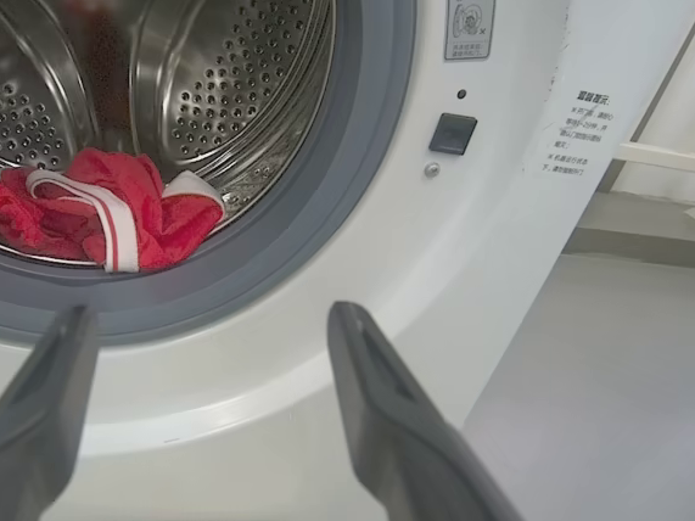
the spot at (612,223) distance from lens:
1.66 m
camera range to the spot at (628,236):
1.63 m
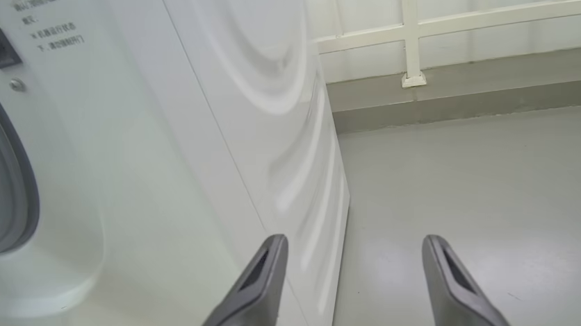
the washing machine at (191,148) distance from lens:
0.24 m
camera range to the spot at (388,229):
0.69 m
